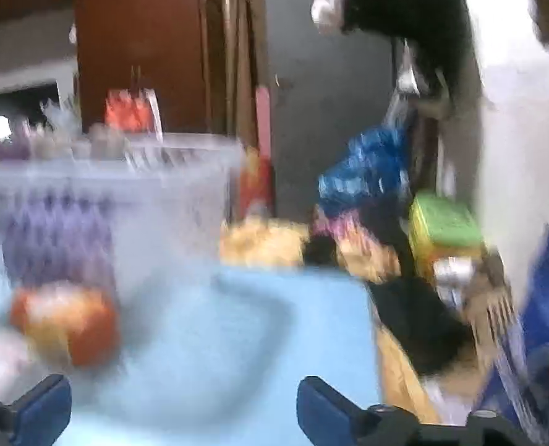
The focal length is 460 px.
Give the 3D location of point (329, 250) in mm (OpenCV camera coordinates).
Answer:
(144, 69, 1211)

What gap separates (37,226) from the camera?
321mm

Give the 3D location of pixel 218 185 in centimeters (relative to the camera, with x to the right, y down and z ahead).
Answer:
(-4.3, -2.9, 36.1)

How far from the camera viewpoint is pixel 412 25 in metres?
1.189

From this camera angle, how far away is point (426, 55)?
49.18 inches

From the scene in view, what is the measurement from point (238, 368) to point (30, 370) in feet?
0.439

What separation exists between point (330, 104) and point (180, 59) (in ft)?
2.912

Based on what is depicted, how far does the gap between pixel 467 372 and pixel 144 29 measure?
2.290m

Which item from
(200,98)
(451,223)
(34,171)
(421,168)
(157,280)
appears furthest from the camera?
(200,98)

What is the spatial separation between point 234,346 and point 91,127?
2.493 metres

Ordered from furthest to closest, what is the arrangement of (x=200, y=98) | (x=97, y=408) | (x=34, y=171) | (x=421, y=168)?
(x=200, y=98), (x=421, y=168), (x=34, y=171), (x=97, y=408)

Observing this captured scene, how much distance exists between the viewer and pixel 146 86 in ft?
7.913

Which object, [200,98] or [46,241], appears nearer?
[46,241]

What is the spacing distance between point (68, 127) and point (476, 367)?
2.562 metres

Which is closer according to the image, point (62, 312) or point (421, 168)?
point (62, 312)

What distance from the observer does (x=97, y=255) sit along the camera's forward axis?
12.62 inches

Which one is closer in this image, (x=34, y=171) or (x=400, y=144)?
(x=34, y=171)

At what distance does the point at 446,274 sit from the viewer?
1051 mm

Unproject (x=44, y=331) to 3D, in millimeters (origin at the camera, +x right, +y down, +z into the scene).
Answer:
(-136, 63, 246)

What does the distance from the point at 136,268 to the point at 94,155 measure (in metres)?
0.105

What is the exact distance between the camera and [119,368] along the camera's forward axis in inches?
10.83

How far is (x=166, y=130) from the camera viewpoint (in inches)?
97.02

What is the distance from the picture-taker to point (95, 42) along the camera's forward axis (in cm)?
237.0
